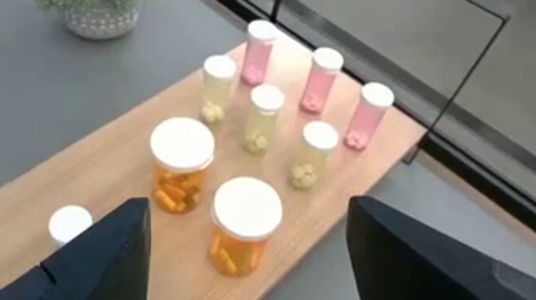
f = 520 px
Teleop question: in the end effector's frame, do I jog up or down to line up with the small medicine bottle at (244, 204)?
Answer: Down.
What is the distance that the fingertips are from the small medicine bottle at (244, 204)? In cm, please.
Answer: 23.1 cm.
